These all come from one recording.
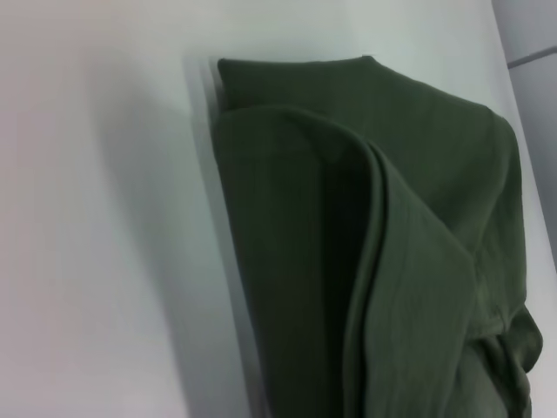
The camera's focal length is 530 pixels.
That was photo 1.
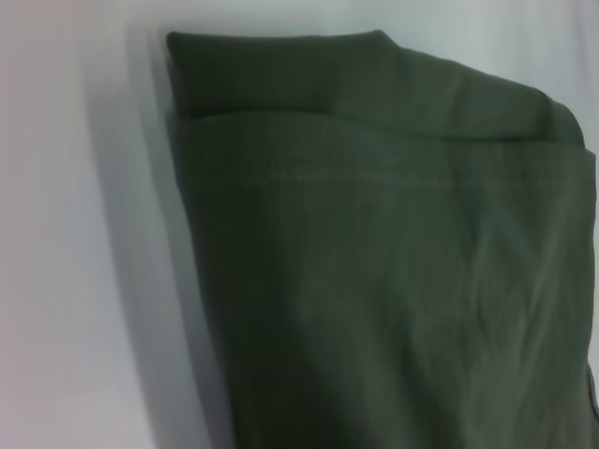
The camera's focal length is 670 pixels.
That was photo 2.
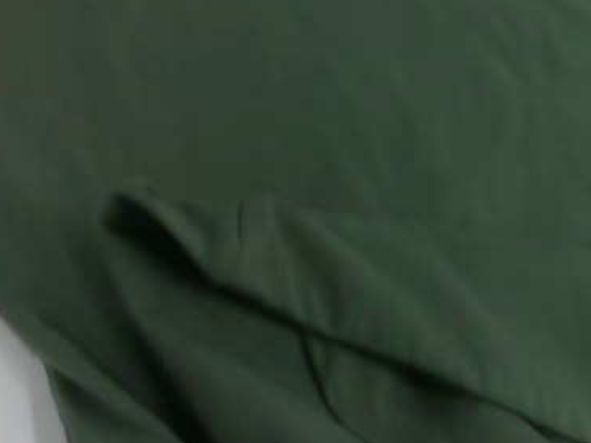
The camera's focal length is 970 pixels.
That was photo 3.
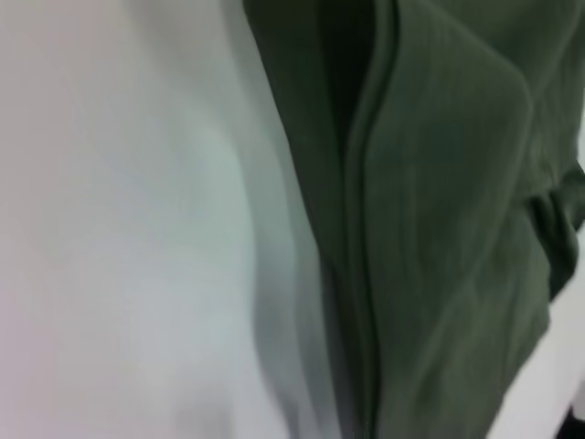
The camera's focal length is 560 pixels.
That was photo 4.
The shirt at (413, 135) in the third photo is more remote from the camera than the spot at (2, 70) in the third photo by 2 in.
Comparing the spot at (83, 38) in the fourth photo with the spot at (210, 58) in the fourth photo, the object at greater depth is the spot at (210, 58) in the fourth photo.
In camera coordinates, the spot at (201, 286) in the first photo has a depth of 7 in.
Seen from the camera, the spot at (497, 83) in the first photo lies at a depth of 24 in.
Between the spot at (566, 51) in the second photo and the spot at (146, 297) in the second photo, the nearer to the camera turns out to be the spot at (146, 297) in the second photo.
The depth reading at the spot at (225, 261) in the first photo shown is 8 in.
